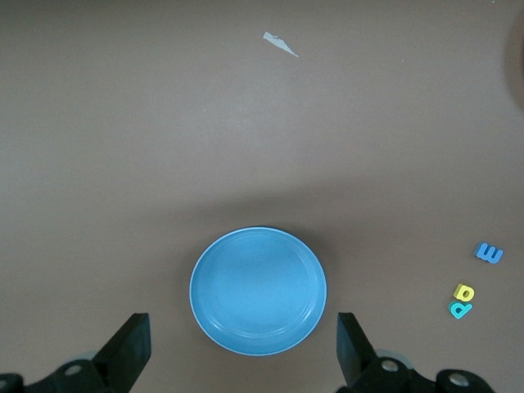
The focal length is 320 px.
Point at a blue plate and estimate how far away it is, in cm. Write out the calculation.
Location: (257, 288)
Endpoints: (190, 291), (326, 291)
Size in pixels = 326 - 190 = 136 px
True size: about 19.6 cm
Depth = focal length * true size / size in pixels = 320 * 19.6 / 136 = 46.1 cm
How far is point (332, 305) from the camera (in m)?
0.488
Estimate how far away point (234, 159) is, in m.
0.453
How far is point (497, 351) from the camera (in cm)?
50.9
